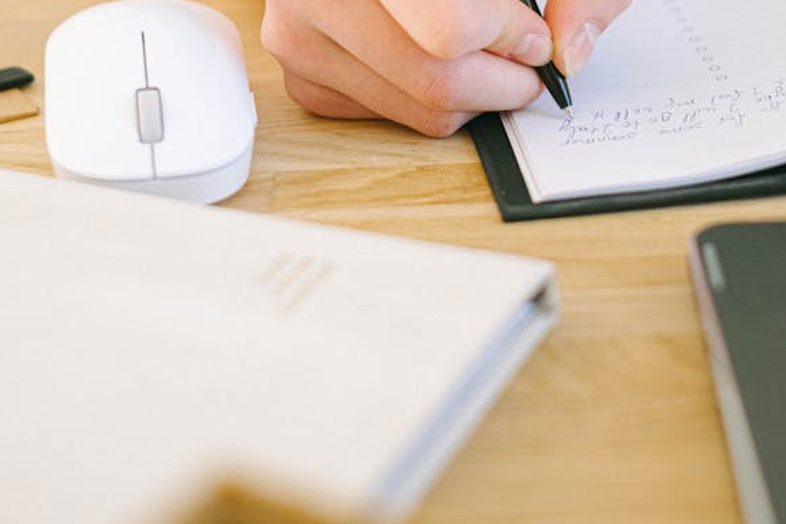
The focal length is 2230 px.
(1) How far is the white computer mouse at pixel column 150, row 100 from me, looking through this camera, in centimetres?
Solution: 60.7 centimetres.
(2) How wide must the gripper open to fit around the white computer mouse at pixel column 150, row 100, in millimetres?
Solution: 64 millimetres.
